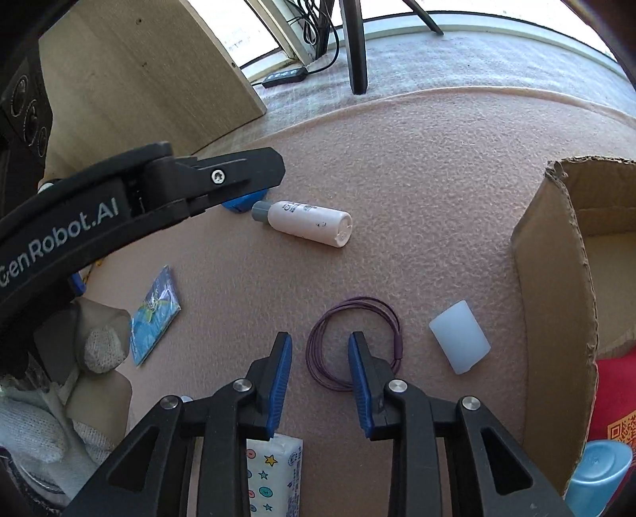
If I drew a straight line from the spot at pixel <220, 130> to the spot at pixel <249, 328>, how long would it be in meters?
Approx. 0.248m.
farther from camera: the spot at pixel <520, 267> or the spot at pixel <147, 105>?
The spot at pixel <147, 105>.
What is the distance between the camera and the spot at pixel <262, 154> in meters?
Approx. 0.094m.
Please tell me the depth of the spot at pixel <249, 328> as seen from the camera. [meters]
Approx. 0.158m.
Okay, the spot at pixel <449, 392> versus the spot at pixel <326, 308>: which one's closer to the camera?
The spot at pixel <449, 392>.
For this image, determine the depth of the spot at pixel <220, 130>. [meters]
Approx. 0.250m.
